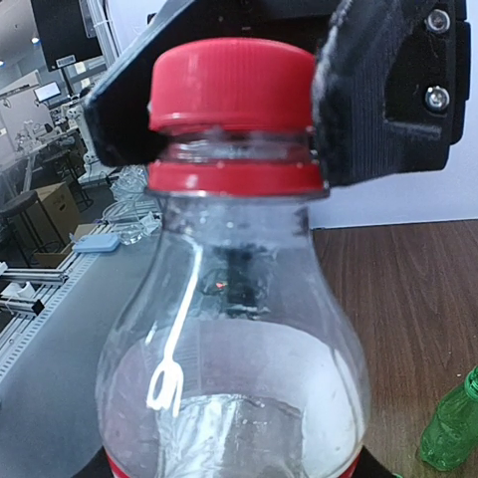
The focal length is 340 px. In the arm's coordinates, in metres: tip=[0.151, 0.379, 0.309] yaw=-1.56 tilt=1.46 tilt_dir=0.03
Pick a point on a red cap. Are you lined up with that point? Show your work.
Red cap: at (231, 84)
Where the gripper would land, going straight down: (231, 418)
Error right in the image: about 0.019 m
Error up in the image: about 0.000 m
Image right, in the arm's axes = (cos(yaw), sin(yaw)) = (cos(-1.56), sin(-1.56)) = (0.011, -1.000)
Image up, in the arm's axes = (-sin(yaw), cos(yaw)) = (1.000, 0.011)
Move = error right * image right + error up * image up = 0.019 * (0.011, -1.000) + 0.000 * (1.000, 0.011) = (0.000, -0.019) m
Target = tip + move = (0.151, 0.379) + (0.000, -0.019) = (0.151, 0.360) m
Distance to move = sqrt(0.000^2 + (-0.019)^2) = 0.019 m
Lined up (within 0.02 m)? 0.019 < 0.02, so yes
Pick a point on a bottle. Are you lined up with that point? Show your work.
Bottle: at (233, 370)
Where the gripper would land, going straight down: (231, 418)
Error right in the image: about 0.010 m
Error up in the image: about -0.016 m (as if seen from straight overhead; perspective puts the point's pixel above the landing spot)
Image right, in the arm's axes = (cos(yaw), sin(yaw)) = (cos(-1.56), sin(-1.56)) = (0.011, -1.000)
Image up, in the arm's axes = (-sin(yaw), cos(yaw)) = (1.000, 0.011)
Move = error right * image right + error up * image up = 0.010 * (0.011, -1.000) + (-0.016) * (1.000, 0.011) = (-0.016, -0.010) m
Target = tip + move = (0.151, 0.379) + (-0.016, -0.010) = (0.135, 0.369) m
Distance to move = sqrt((-0.016)^2 + (-0.010)^2) = 0.019 m
Lined up (within 0.02 m)? 0.019 < 0.02, so yes
